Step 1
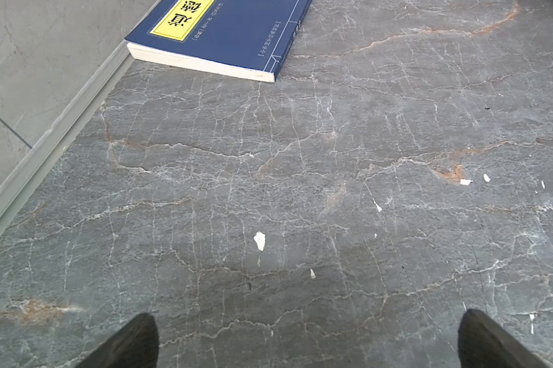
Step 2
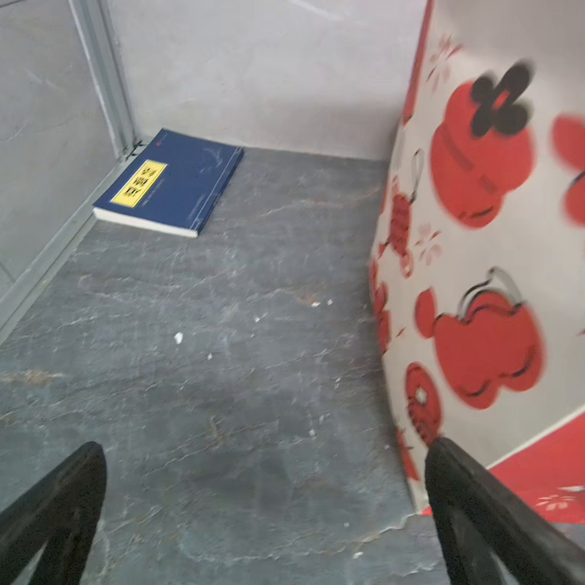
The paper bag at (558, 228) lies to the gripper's right.
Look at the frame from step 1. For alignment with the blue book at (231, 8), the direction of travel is left.
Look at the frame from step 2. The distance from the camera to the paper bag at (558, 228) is 4 inches.
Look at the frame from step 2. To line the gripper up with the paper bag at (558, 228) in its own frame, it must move 2 inches up.
